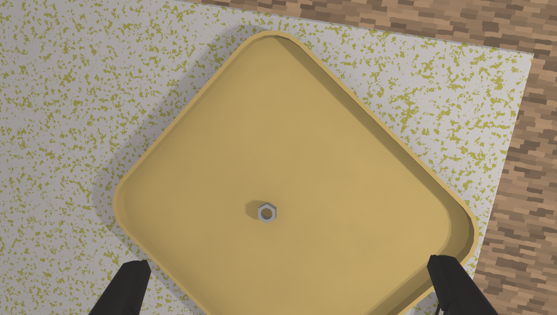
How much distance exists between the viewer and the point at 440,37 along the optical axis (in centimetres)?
97.2

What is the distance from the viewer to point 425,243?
35.5cm

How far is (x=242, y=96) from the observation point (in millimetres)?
363

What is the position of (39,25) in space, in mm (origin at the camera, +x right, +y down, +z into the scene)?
(-234, -129, 387)

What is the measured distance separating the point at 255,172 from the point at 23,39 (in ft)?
0.872

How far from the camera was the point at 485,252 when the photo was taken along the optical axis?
1025 mm

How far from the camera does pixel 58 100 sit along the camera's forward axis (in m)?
0.395

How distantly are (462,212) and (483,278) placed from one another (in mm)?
828

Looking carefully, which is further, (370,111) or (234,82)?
(234,82)

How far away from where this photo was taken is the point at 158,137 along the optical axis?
36.6 centimetres

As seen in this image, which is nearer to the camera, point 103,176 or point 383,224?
point 383,224

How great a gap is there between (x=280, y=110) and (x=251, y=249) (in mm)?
136

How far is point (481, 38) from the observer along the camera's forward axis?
0.959m

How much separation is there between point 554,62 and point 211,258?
3.167 ft

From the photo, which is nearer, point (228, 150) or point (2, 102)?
point (228, 150)

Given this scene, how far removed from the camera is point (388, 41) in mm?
340

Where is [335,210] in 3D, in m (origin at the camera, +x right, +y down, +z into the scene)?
(0.053, 0.049, 0.364)
